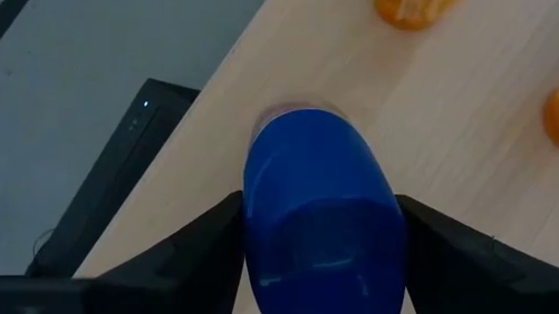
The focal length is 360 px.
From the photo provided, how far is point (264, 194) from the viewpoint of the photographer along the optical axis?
0.087 m

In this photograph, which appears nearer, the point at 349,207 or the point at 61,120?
the point at 349,207

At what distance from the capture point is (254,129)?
0.588ft

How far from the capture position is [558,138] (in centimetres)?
16.9

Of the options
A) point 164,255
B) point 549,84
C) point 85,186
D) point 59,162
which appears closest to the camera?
point 164,255

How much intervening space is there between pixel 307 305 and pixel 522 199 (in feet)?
0.476

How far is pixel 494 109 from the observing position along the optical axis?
17.4 centimetres

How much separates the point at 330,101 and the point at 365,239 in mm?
108

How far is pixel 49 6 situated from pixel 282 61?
52.83 inches

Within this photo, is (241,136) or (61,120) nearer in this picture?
(241,136)

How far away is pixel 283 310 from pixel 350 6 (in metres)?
0.151

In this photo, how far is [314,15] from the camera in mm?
179

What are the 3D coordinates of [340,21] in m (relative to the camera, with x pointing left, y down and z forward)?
(-0.031, -0.068, 0.179)

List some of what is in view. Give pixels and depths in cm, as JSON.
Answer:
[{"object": "blue bottle", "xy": [317, 219], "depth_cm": 7.9}]

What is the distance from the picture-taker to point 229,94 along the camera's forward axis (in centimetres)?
17.9

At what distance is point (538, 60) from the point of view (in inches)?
6.85

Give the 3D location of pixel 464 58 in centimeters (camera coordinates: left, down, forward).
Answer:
(-9.3, -4.9, 17.6)

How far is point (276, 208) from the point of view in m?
0.082
